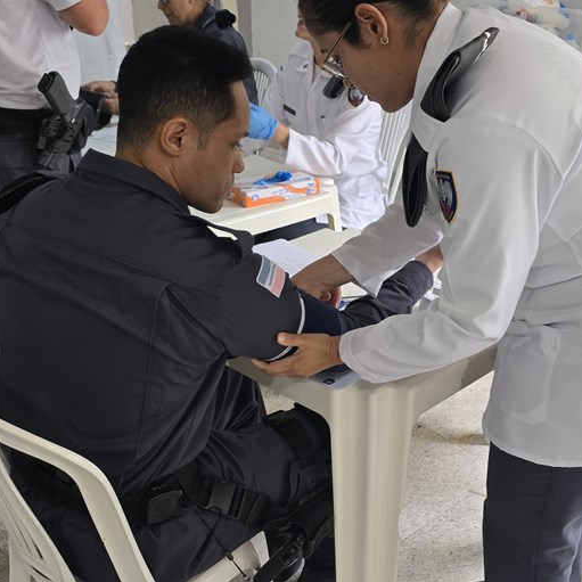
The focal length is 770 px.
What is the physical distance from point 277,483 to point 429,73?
68cm

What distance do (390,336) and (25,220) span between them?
20.4 inches

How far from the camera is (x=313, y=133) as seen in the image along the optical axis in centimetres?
253

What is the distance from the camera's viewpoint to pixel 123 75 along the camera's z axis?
1.11 meters

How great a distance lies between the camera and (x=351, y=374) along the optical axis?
1.12 meters

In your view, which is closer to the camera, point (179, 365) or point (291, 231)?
point (179, 365)

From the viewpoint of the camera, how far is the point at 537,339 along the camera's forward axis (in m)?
1.10

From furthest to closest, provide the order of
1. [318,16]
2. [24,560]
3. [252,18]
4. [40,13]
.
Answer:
1. [252,18]
2. [40,13]
3. [24,560]
4. [318,16]

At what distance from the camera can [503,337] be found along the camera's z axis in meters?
1.17

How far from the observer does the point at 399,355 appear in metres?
1.02

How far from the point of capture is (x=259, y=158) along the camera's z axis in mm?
2346

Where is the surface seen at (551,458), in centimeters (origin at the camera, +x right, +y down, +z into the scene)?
(39, 25, 111)

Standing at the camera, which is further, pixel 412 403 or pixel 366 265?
pixel 366 265

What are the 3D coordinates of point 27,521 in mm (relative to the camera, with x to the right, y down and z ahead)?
(-353, 310, 1039)

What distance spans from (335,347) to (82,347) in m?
0.35

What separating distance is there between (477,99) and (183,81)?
1.30 ft

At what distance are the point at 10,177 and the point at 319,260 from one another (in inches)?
38.4

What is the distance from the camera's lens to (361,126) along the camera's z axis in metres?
2.38

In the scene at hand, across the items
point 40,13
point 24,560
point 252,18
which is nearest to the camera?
point 24,560

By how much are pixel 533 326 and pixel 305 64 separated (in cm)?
165

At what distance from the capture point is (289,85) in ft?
8.54

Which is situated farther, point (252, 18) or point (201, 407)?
point (252, 18)

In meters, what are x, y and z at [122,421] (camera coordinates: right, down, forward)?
(-0.23, 0.18, 1.06)
